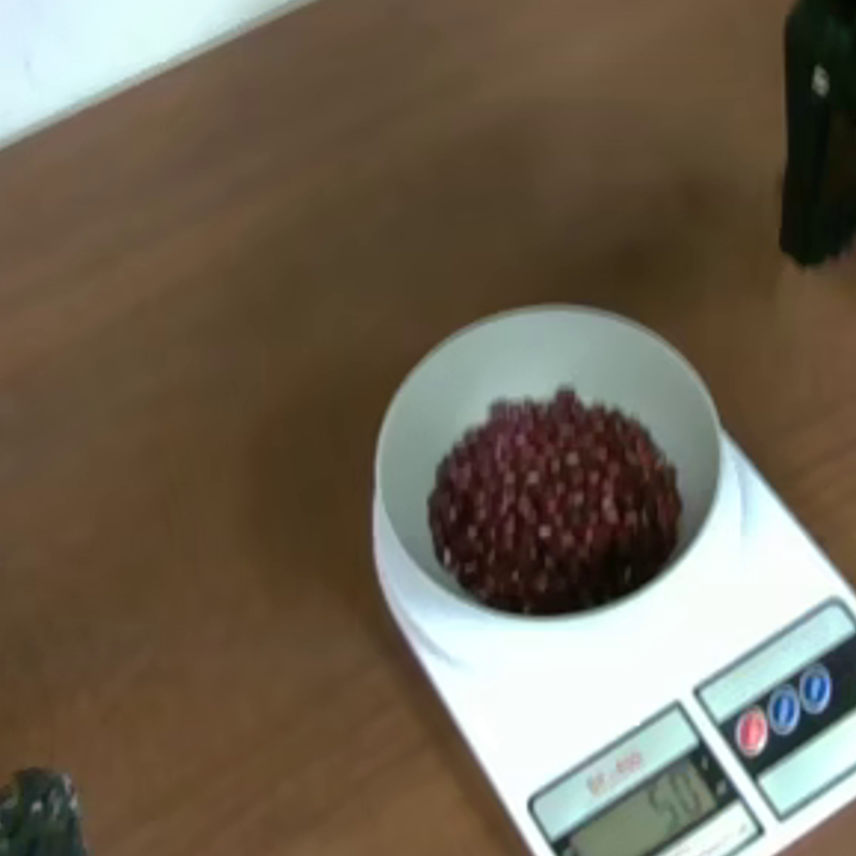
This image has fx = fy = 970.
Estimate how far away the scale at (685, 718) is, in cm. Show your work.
Real span ≈ 21.8 cm
Edge pixels: (431, 356), (781, 852)
Apparent span = sqrt((781 - 431)^2 + (852 - 356)^2) = 607 px
Distance from the camera = focal length * real span / apparent span = 970 * 21.8 / 607 = 34.8 cm
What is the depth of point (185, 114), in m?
0.53
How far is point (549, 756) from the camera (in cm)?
35.2
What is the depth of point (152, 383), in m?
0.46
